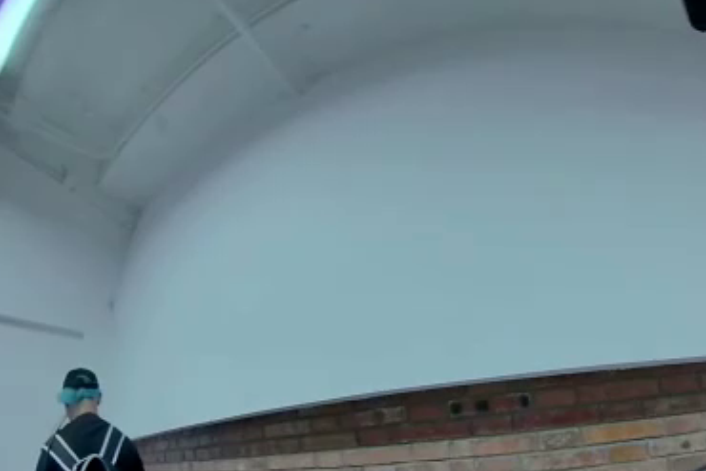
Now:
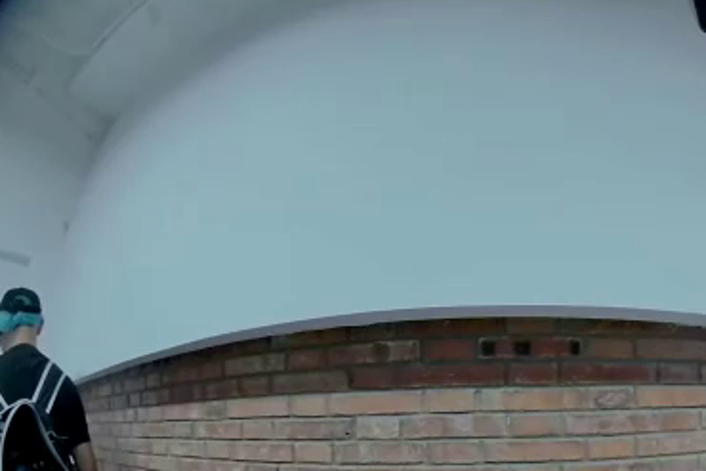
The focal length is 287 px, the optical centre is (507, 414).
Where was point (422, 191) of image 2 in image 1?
[389, 298]
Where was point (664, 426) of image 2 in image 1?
[612, 458]
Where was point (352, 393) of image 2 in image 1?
[360, 449]
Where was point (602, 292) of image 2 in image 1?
[526, 362]
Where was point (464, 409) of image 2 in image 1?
[442, 456]
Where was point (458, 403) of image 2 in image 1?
[437, 452]
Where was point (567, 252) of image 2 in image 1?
[496, 333]
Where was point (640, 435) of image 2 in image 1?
[589, 468]
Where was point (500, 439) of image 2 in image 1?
out of view
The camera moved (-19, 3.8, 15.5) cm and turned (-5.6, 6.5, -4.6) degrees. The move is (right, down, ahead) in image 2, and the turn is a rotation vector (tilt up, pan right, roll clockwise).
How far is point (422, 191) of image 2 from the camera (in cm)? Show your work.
In image 1: (389, 298)
Lens distortion: too large to triangulate
Depth ≈ 46.3 cm
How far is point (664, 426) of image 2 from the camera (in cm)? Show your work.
In image 1: (612, 458)
Lens distortion: too large to triangulate
Depth ≈ 65.3 cm
